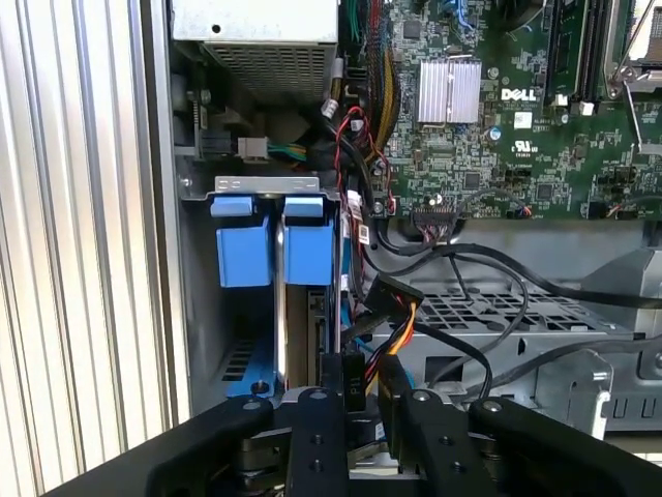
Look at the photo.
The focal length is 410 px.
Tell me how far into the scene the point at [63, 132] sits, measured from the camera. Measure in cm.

about 31.9cm

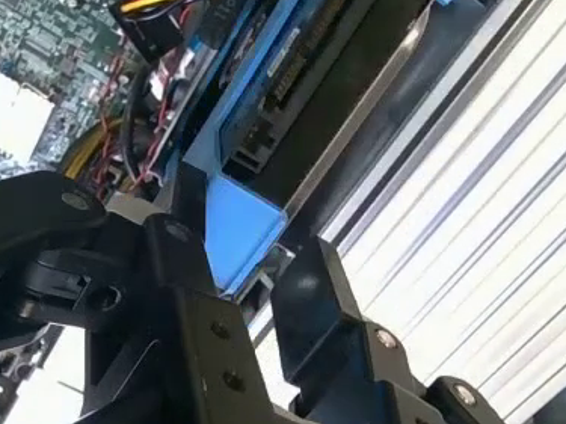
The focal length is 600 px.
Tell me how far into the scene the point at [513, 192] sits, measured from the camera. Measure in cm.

about 41.1cm

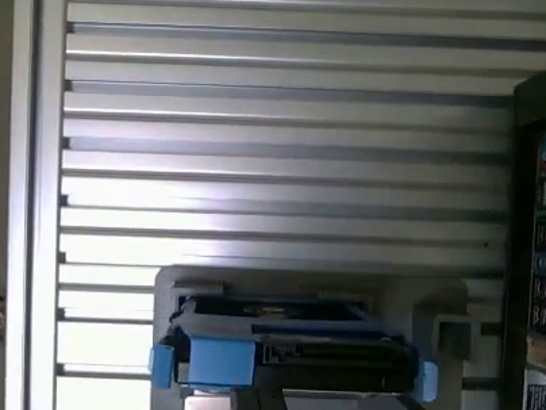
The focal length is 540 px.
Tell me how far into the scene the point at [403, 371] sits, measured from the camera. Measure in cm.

about 22.1cm

